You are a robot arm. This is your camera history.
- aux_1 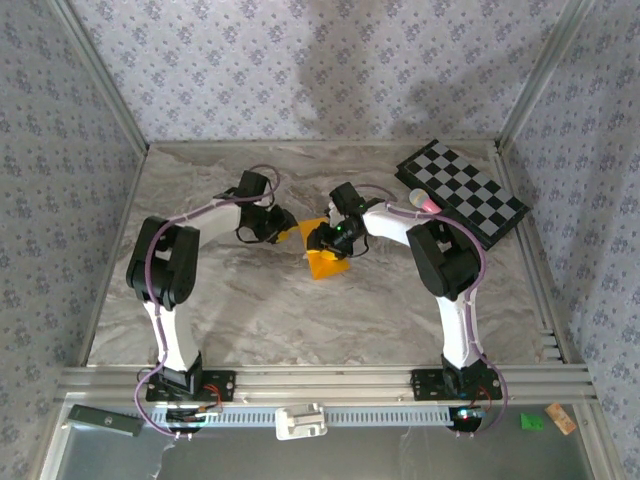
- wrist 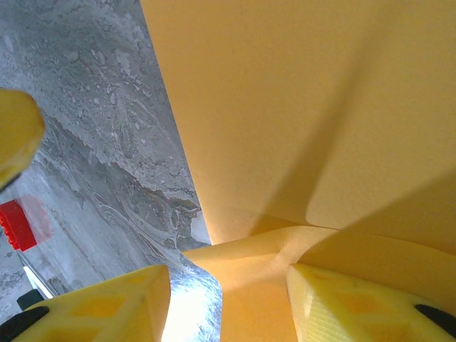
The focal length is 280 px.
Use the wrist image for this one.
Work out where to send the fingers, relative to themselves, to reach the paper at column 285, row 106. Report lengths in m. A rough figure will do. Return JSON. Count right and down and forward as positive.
{"right_m": 0.01, "down_m": -0.06, "forward_m": 0.00}
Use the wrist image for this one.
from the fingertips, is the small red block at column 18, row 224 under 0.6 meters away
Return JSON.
{"value": true}
